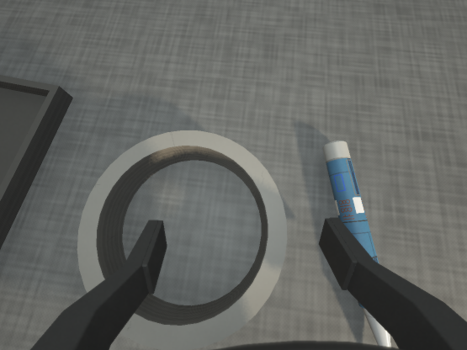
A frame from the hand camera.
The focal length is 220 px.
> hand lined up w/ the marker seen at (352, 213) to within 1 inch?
no
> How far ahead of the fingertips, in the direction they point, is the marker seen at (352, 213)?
About 0.007 metres, forward only.
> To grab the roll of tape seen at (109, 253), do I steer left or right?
Looks like left.
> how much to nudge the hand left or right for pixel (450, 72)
Estimate: 0.141 metres to the right.
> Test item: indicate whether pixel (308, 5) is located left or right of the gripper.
Pixel (308, 5)? right.
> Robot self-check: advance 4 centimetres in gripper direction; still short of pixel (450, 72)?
yes
